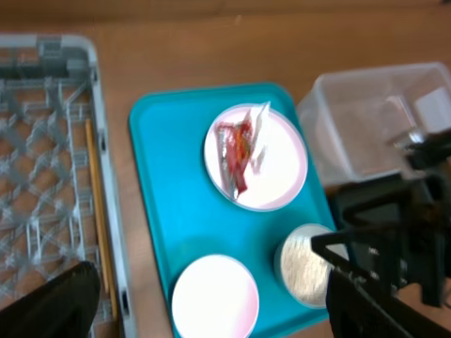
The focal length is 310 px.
Q: What's the forward offset of the round plate at (216,295) from the fingertips along the tool axis? No need to be exact.
A: 24cm
Q: What vertical offset, in the gripper frame, lies between the round plate at (216,295) and the gripper's approach axis? No need to be exact.
A: down by 28cm
